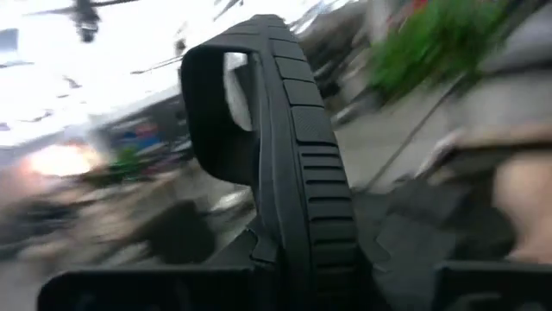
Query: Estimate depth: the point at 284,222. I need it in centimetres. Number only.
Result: 7.5
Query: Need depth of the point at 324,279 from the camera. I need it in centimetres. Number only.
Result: 6.8
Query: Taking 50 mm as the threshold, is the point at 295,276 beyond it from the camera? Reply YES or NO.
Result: YES
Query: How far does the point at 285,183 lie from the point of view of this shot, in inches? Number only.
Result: 3.1
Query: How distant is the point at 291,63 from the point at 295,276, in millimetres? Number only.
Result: 68
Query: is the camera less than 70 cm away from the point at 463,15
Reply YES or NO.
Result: YES
